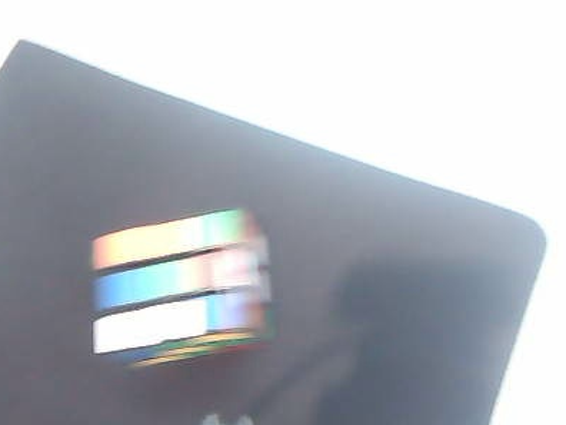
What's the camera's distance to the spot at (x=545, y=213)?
~348 mm.
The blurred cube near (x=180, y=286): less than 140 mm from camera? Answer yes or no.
No.
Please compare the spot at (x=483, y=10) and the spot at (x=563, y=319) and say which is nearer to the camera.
The spot at (x=563, y=319).
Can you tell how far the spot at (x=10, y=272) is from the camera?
~374 mm.
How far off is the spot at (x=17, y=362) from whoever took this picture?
~358 mm.
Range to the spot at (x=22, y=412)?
~350 mm.
